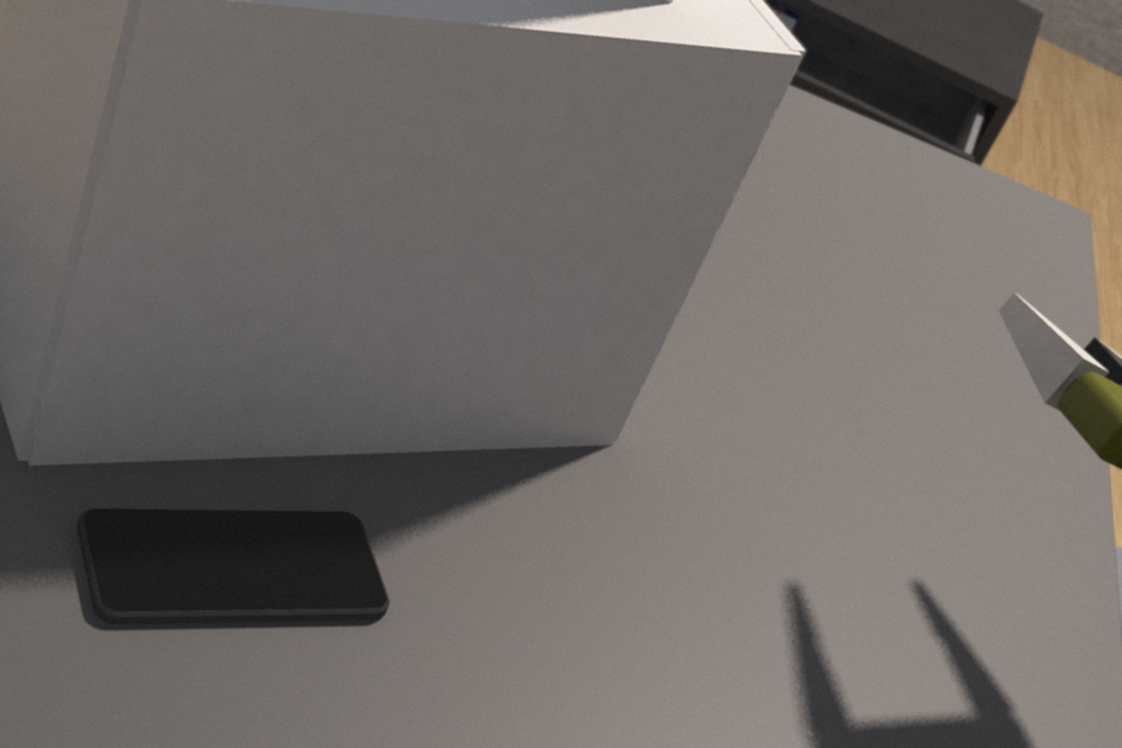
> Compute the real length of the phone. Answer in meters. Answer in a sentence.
From one end to the other, the phone is roughly 0.145 metres.
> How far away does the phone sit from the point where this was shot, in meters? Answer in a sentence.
The distance from the camera to the phone is 0.916 metres.
